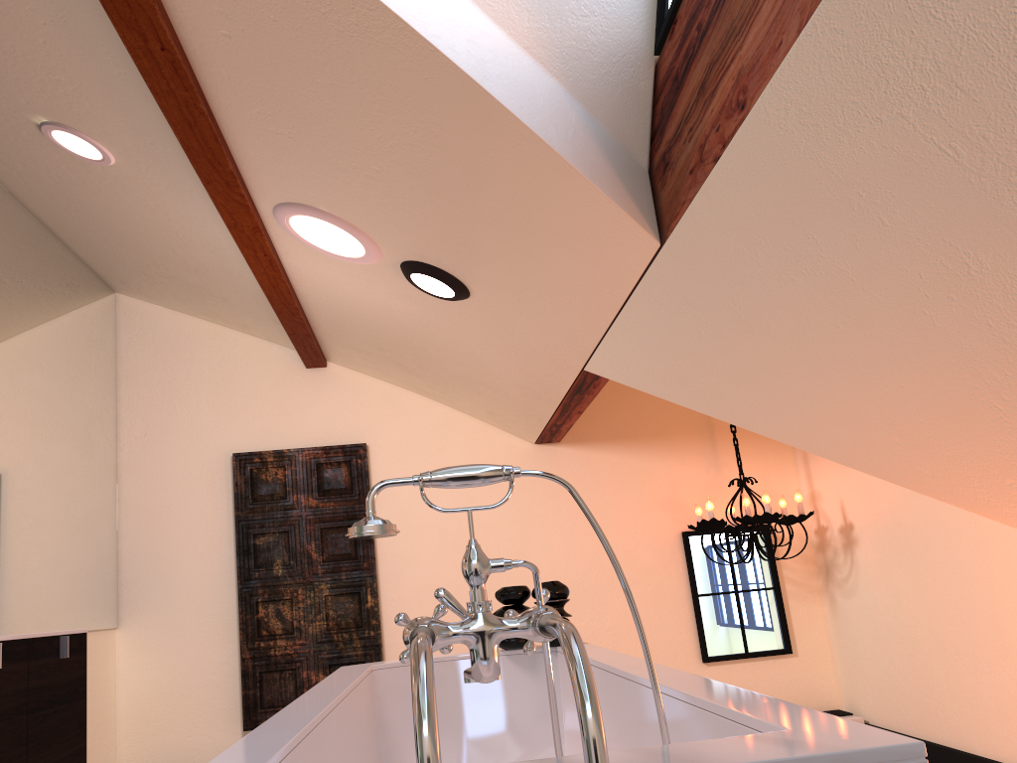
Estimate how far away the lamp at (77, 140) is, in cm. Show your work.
Edges: (40, 123), (113, 163)
Real size ≈ 25.7 cm
Apparent size = √((113 − 40)² + (163 − 123)²) = 83 px
Focal length ≈ 880 px
Depth = focal length × real size ÷ apparent size = 880 × 25.7 ÷ 83 = 272.5 cm
